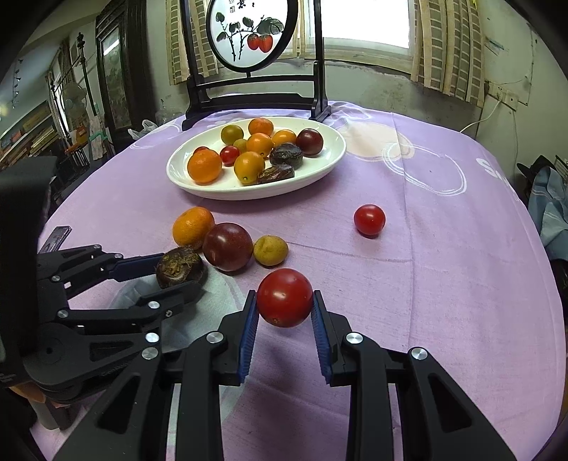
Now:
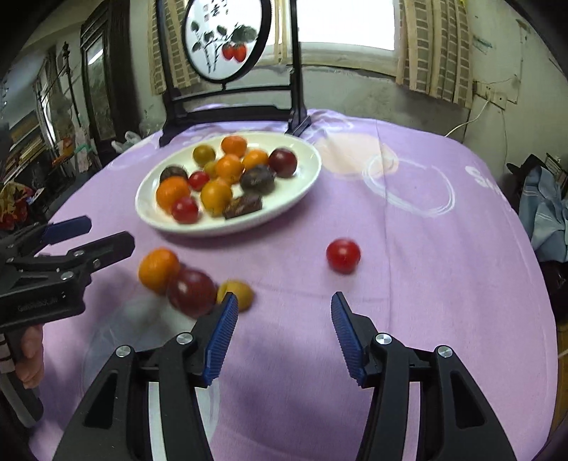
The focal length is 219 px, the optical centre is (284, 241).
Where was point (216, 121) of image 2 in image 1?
[238, 108]
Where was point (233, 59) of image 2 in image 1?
[258, 49]
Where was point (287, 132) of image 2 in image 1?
[310, 118]
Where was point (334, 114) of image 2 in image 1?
[352, 106]
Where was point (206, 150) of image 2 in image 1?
[234, 129]
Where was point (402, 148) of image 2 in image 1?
[417, 138]
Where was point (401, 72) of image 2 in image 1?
[416, 69]
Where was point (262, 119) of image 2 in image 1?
[285, 107]
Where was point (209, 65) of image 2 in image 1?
[234, 54]
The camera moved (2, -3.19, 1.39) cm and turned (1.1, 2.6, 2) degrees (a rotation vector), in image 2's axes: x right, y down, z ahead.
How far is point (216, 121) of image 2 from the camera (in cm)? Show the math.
Same point in image 1: (238, 108)
Lens distortion: too large to triangulate
Estimated depth ≈ 45.1 cm
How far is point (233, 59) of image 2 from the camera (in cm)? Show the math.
Same point in image 1: (258, 49)
Lens distortion: too large to triangulate
Estimated depth ≈ 31.7 cm
